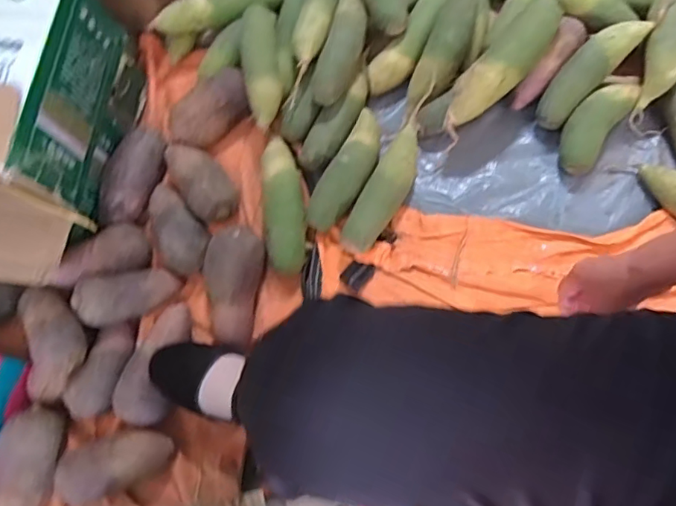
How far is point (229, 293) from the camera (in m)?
0.688
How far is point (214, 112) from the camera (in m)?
0.787
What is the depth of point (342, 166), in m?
0.740
